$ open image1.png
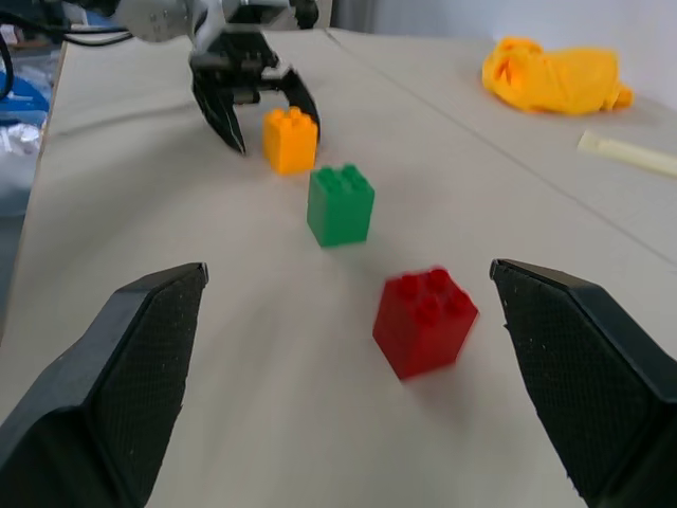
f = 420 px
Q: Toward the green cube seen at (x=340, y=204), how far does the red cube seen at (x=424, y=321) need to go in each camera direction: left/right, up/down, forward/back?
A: Left by 35 millimetres, up by 59 millimetres and forward by 73 millimetres
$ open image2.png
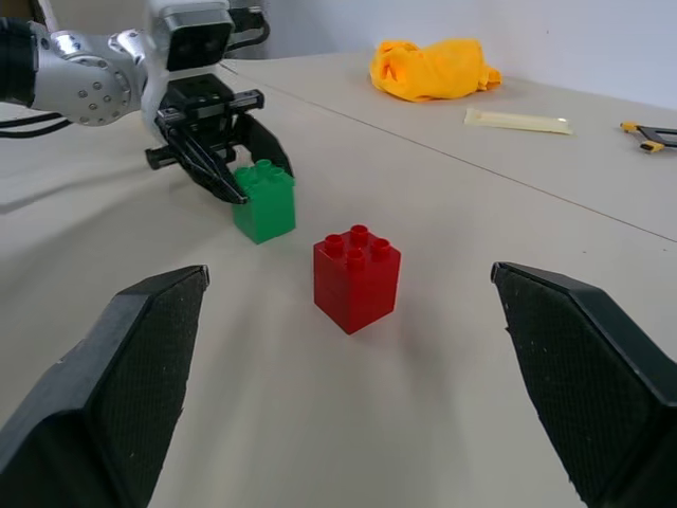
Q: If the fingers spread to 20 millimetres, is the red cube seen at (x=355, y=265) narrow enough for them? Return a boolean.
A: False
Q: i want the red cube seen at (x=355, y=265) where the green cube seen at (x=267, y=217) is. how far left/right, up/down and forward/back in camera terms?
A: Left by 55 millimetres, up by 29 millimetres and forward by 77 millimetres
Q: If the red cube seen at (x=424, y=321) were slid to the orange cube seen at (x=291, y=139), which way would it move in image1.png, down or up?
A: Up
